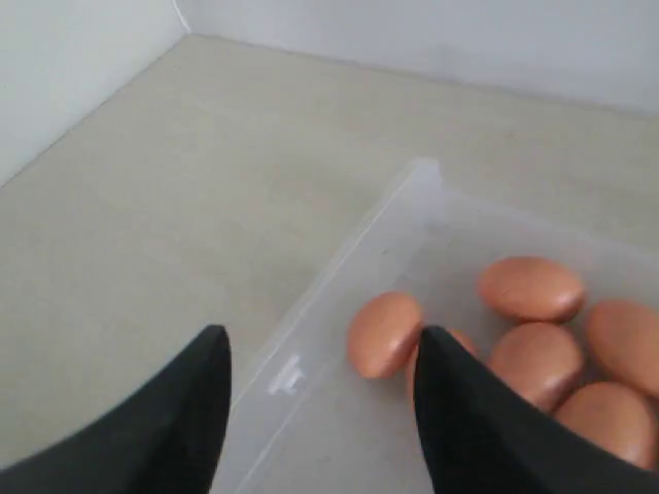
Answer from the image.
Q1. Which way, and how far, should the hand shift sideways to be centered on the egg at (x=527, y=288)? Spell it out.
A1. right twelve centimetres

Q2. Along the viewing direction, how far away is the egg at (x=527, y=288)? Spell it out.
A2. twenty-nine centimetres

